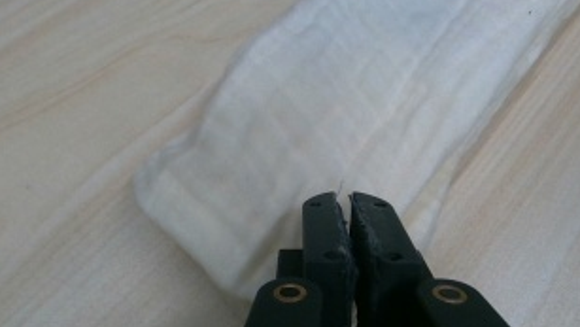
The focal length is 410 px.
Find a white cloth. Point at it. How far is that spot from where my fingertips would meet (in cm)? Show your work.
Where the fingertips would meet: pixel (343, 229), depth ≈ 11.4 cm
White cloth: pixel (365, 89), depth ≈ 13.2 cm
Forward = object depth - fingertip depth = 13.2 - 11.4 = 1.8 cm
Right of the fingertips ≈ 0.9 cm
Down from the fingertips ≈ -4.4 cm
Total distance = √(forward² + right² + down²) = √(1.8² + 0.9² + (-4.4)²) = 4.8 cm
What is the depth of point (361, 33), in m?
0.145
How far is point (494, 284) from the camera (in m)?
0.122
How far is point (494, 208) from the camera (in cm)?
13.1
